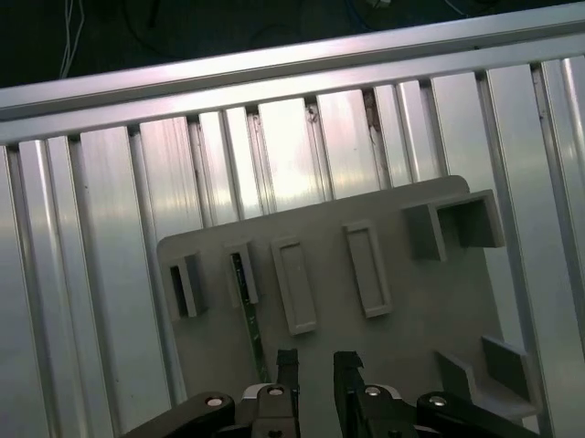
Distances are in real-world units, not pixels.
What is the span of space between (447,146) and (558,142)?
79 mm

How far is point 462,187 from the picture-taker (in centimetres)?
23.8

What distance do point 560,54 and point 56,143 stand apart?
0.35 metres

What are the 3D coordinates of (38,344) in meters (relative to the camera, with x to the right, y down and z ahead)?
(-0.164, 0.078, 0.233)

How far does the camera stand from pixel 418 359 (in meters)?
0.23

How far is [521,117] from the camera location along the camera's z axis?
24.8 centimetres

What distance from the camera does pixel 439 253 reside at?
0.20 m

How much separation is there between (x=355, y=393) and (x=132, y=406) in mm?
181

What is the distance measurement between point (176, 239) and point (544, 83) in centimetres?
27.3

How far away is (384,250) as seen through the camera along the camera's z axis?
0.760 feet

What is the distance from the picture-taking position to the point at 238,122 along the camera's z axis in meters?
0.24

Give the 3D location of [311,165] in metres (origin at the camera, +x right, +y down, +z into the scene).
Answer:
(0.013, -0.039, 0.242)

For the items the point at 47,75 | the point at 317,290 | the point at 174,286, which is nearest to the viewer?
the point at 174,286

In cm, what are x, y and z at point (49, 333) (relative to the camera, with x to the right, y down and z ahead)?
(-15.7, 7.1, 23.3)

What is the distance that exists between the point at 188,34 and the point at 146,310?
106.9 cm

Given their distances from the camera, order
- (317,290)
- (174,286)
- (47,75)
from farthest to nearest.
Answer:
(47,75) → (317,290) → (174,286)

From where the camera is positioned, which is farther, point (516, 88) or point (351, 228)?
point (516, 88)

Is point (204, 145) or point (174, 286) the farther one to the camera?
point (204, 145)

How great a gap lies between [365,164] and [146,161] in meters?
0.14

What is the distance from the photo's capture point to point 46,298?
0.23 m

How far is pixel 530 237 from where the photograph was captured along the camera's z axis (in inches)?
9.64

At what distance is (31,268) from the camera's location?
236 millimetres

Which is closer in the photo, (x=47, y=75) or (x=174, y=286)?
(x=174, y=286)
